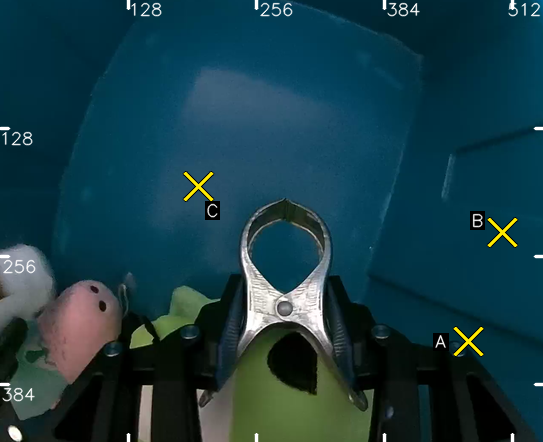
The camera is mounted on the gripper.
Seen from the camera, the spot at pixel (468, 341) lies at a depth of 8.5 cm.
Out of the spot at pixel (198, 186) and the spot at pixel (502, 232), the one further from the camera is the spot at pixel (198, 186).
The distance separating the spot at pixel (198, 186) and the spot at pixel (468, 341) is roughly 21.2 cm.
